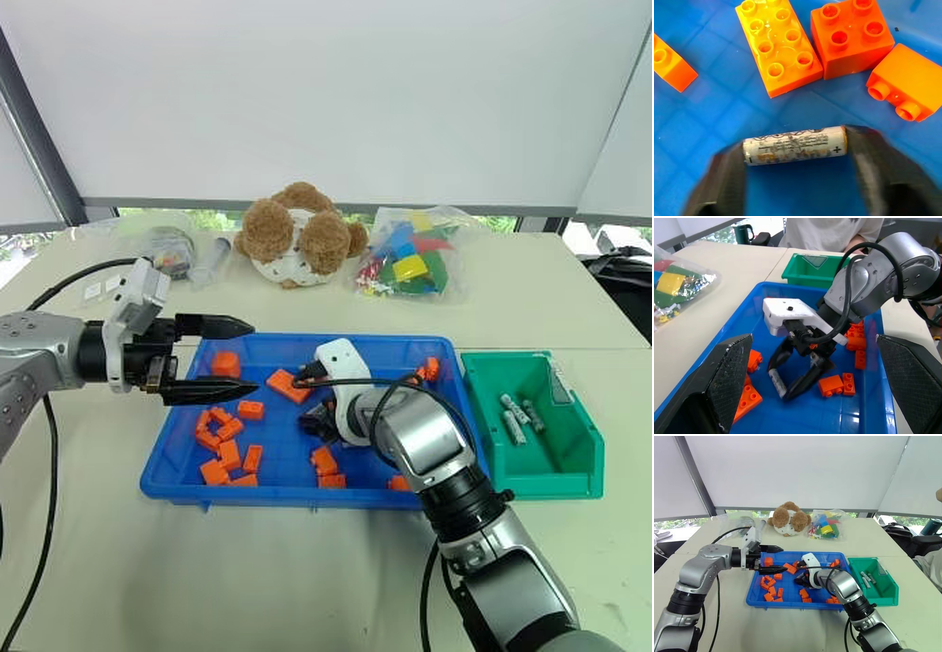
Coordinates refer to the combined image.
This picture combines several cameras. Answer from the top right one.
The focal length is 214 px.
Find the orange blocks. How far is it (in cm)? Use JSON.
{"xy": [779, 46], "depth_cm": 11.0}
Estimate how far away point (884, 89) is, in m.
0.095
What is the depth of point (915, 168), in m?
0.066
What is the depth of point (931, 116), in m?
0.100
